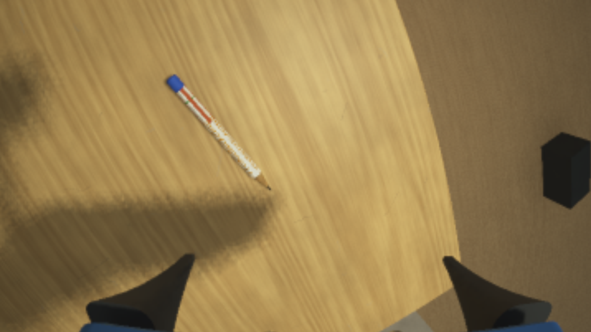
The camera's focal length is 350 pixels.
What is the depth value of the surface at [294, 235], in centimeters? Its depth is about 26.9cm.
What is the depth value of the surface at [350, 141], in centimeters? Its depth is about 25.9cm.
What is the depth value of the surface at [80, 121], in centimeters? Its depth is about 20.4cm.
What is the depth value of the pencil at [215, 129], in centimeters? Its depth is about 22.4cm.
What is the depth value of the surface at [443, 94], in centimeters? Its depth is about 128.8cm.
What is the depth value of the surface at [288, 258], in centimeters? Its depth is about 27.3cm.
